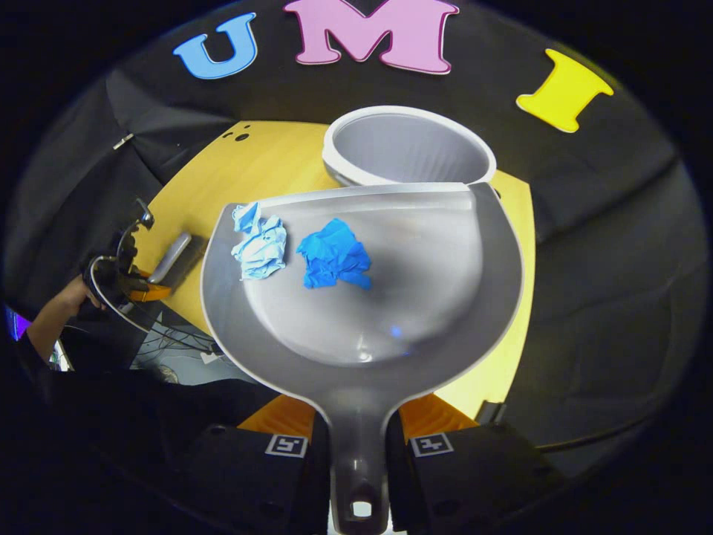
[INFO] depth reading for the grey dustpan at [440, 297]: 15.1 centimeters
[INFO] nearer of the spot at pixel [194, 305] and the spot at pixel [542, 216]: the spot at pixel [194, 305]
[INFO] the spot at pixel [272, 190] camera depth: 36.1 centimeters
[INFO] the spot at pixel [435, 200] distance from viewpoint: 16.5 centimeters
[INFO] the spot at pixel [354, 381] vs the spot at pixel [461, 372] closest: the spot at pixel [461, 372]
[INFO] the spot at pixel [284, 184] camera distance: 36.6 centimeters
